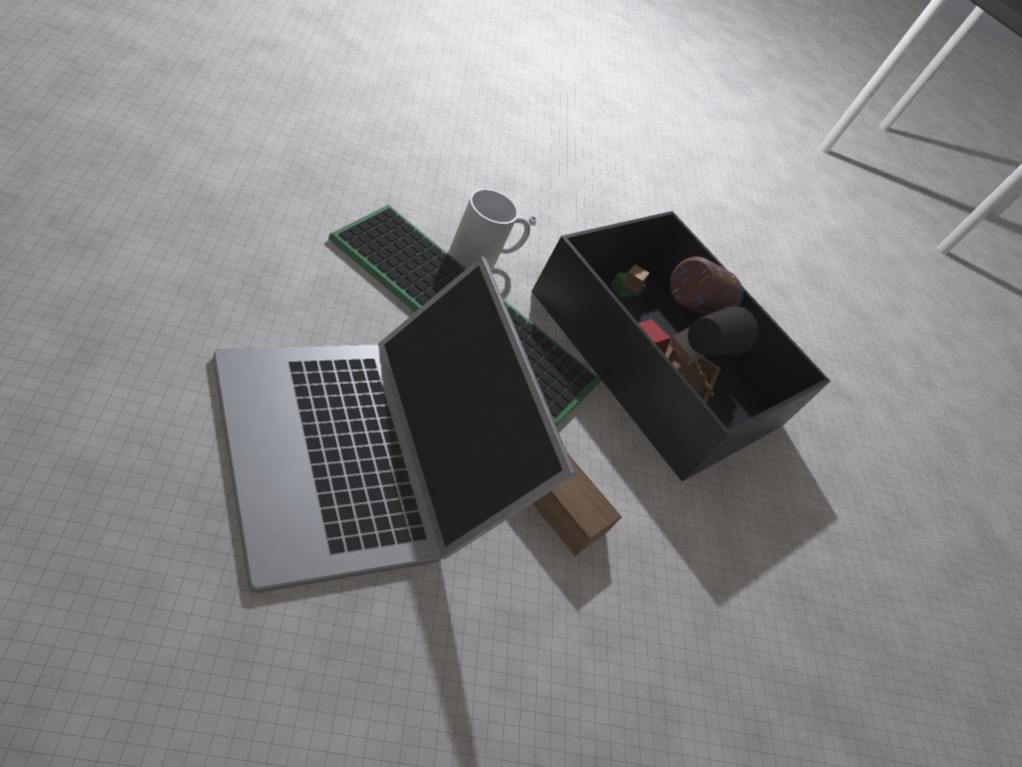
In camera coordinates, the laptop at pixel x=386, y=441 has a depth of 95.4 centimeters.
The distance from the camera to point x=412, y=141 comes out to 137.4 centimeters.
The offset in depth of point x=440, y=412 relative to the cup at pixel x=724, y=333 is -14.8 centimeters.
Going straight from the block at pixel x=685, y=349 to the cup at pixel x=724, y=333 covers 8.7 centimeters.
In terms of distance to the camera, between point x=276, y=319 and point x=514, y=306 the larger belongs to point x=514, y=306.
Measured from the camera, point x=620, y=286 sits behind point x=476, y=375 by 37.6 centimeters.
